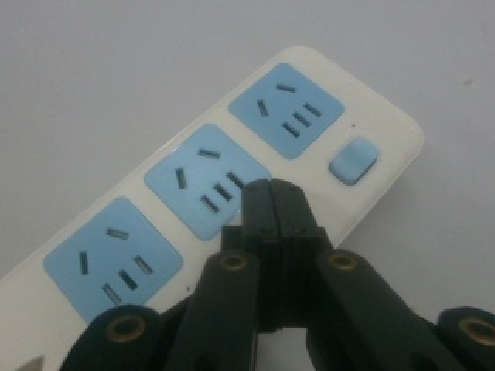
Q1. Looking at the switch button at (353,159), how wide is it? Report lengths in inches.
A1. It's about 0.5 in across.

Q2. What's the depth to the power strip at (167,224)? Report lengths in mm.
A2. 114 mm or so.

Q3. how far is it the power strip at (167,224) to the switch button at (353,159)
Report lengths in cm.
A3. Looks like 7.0 cm.

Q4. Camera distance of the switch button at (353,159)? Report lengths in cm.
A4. 12.2 cm from the camera.

